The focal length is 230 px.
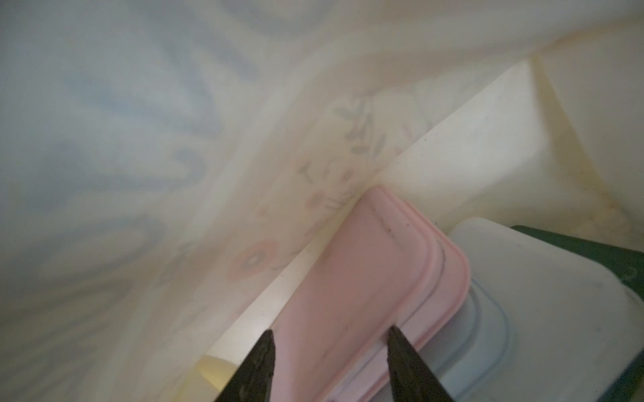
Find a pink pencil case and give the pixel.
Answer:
(366, 278)

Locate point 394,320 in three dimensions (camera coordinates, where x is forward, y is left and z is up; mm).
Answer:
(96, -30, -45)

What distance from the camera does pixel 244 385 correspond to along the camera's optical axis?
0.215 ft

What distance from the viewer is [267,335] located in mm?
88

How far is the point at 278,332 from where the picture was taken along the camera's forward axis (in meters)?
0.164

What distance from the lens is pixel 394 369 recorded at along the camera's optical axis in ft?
0.267

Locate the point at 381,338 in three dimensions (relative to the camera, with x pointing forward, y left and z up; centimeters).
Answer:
(9.7, -2.5, -5.3)

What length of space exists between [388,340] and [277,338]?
0.323 ft

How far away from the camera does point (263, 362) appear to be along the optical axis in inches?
3.04

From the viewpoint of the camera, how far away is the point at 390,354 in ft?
0.277

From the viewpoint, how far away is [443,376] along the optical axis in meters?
0.103

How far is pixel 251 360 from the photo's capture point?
0.075m
